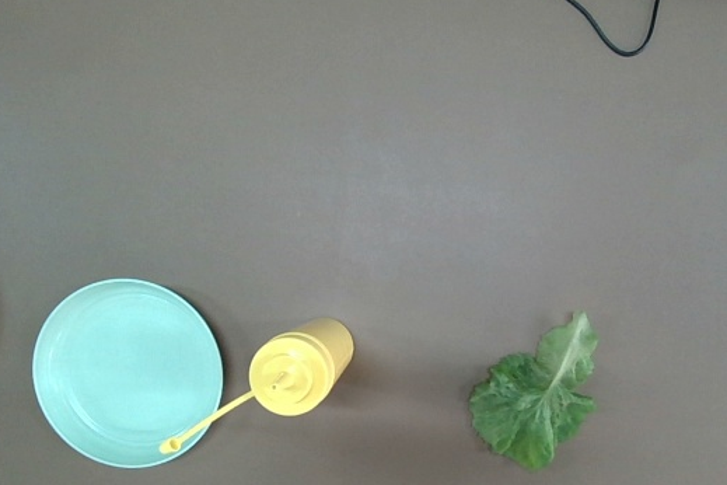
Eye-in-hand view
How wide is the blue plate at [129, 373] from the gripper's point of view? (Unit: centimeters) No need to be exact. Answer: roughly 20 centimeters
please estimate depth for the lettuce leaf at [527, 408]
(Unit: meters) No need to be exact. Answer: roughly 0.56 meters
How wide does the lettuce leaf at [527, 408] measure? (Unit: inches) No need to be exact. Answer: roughly 4 inches
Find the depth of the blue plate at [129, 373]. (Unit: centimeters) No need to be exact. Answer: roughly 58 centimeters
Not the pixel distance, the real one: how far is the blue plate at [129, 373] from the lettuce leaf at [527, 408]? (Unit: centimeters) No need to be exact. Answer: roughly 42 centimeters
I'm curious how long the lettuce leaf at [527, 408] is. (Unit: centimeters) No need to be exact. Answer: roughly 16 centimeters
